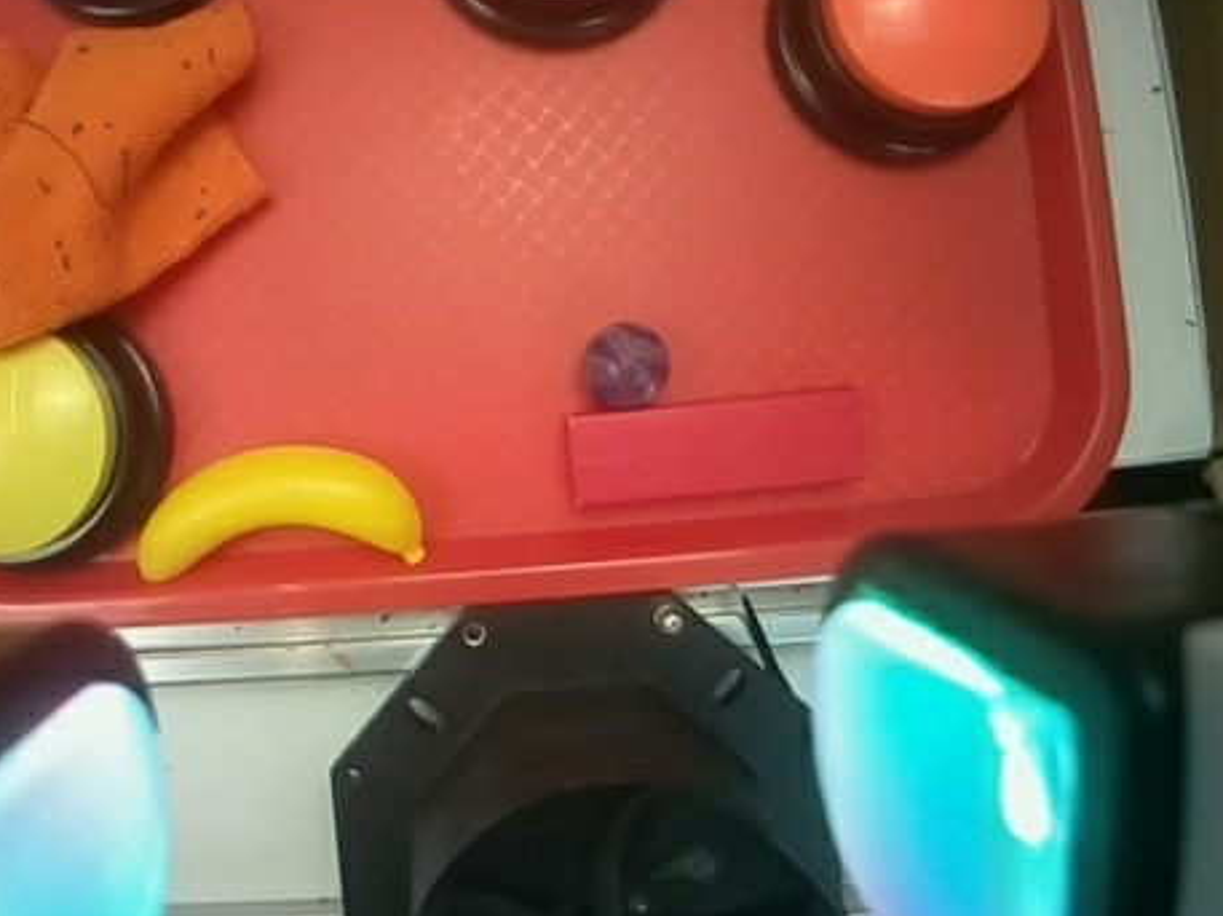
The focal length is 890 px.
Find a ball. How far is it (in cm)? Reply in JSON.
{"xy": [630, 362], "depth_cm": 26.8}
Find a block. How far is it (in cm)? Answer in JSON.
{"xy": [715, 448], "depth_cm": 27.8}
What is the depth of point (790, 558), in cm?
27.9
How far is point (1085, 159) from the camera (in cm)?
28.2
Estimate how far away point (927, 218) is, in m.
0.295
